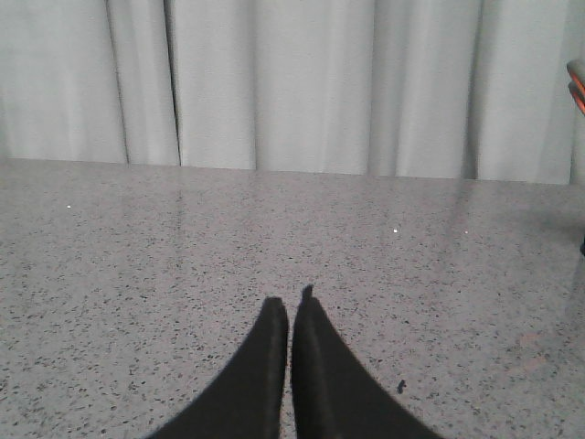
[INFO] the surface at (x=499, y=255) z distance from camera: 0.400 m
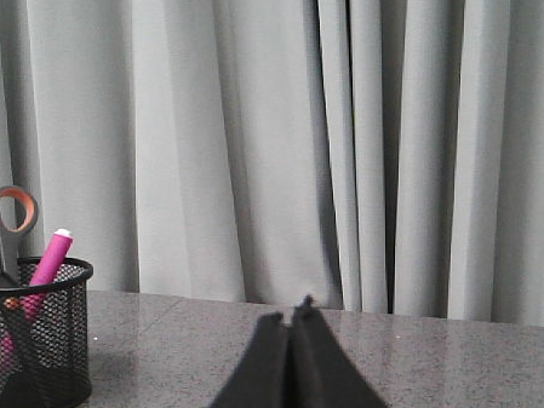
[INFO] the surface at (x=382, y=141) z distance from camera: 0.652 m
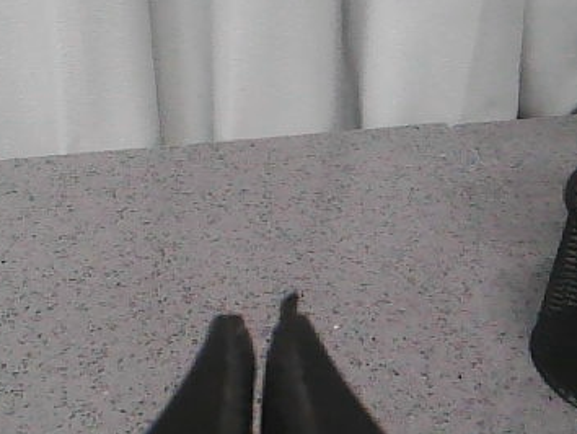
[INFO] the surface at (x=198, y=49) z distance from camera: 0.549 m
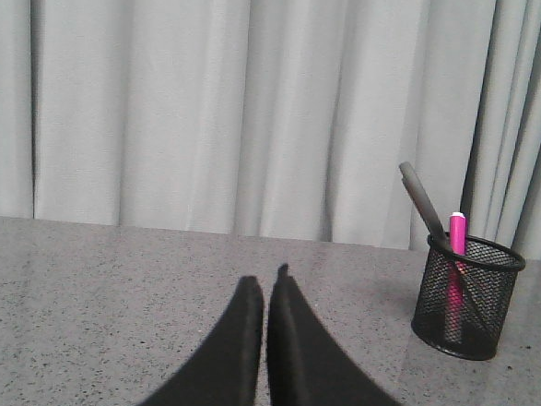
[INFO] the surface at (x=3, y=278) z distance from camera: 0.441 m
